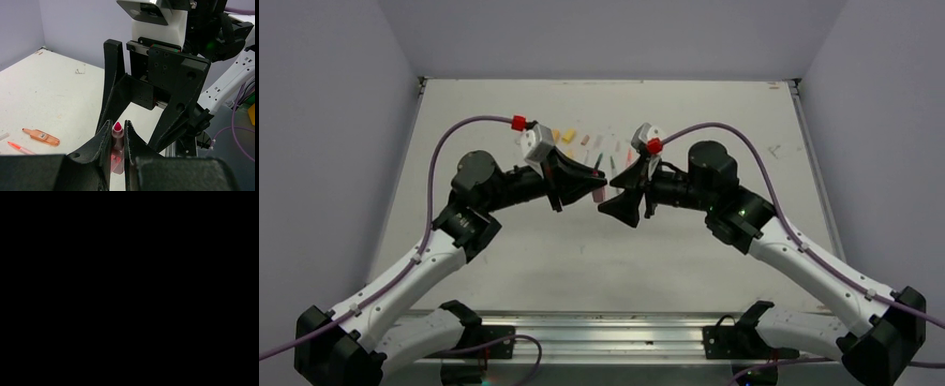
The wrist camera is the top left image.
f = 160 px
From where the picture was taken, the orange highlighter seen at x=41, y=136 is about four hundred forty-two millimetres away.
From where the picture was taken, the uncapped pink highlighter seen at x=117, y=138 is about one hundred twenty-three millimetres away.
From where the picture was taken, the spot at x=167, y=134 is about one hundred fifty-six millimetres away.
From where the picture was taken, the spot at x=122, y=149 is about one hundred thirty-four millimetres away.
